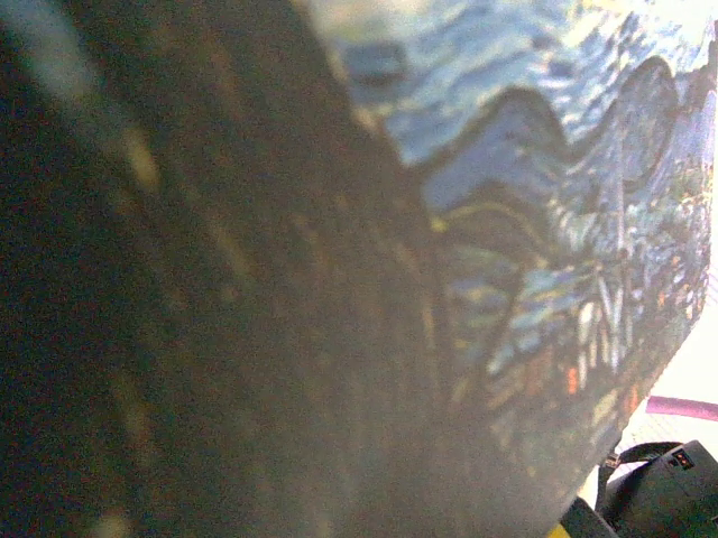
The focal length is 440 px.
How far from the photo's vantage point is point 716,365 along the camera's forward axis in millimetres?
519

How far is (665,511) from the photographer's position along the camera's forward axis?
0.188 meters

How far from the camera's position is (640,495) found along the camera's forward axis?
0.196 m

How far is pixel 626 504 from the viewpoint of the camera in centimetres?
19.8

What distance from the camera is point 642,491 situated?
0.197 metres
